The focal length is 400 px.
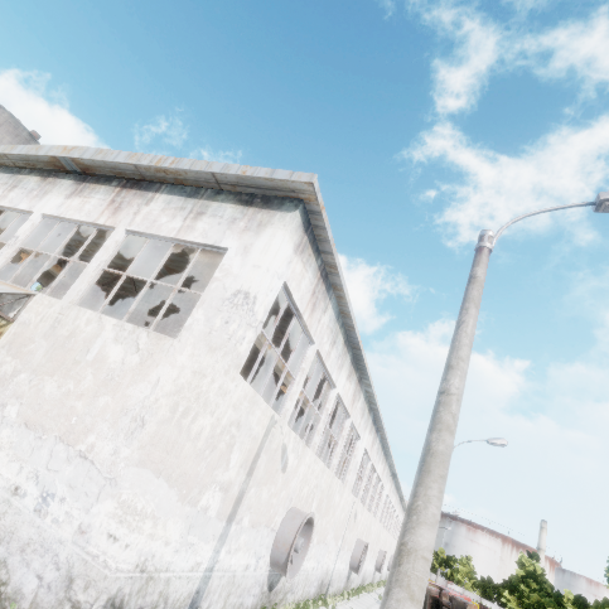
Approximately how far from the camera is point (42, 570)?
6.98 m

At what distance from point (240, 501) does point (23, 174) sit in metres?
14.3

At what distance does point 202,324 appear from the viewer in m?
8.90

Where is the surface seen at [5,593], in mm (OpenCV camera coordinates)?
(-5177, 4964, 6918)

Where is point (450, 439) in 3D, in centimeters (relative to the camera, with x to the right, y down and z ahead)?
(201, 186, 598)

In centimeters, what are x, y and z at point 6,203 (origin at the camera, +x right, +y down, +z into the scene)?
(-1094, -371, 1374)

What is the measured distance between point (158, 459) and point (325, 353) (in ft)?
26.1

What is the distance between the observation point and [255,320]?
367 inches

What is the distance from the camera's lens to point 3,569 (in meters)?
7.13

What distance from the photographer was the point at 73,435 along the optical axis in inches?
322

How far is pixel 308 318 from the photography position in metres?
12.3

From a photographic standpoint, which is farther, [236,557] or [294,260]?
[236,557]

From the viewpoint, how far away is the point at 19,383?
9231 mm

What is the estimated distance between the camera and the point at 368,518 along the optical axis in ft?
108

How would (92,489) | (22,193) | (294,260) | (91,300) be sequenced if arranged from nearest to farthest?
(92,489) < (294,260) < (22,193) < (91,300)

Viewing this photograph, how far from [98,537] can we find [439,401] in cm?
621

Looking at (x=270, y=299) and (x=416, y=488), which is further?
(x=270, y=299)

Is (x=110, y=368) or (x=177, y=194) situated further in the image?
(x=177, y=194)

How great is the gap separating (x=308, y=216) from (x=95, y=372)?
6.47m

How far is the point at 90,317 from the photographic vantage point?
9816 mm

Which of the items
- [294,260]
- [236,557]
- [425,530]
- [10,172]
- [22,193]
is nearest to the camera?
[425,530]

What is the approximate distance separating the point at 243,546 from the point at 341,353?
292 inches

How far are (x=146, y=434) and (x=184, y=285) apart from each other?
12363 millimetres
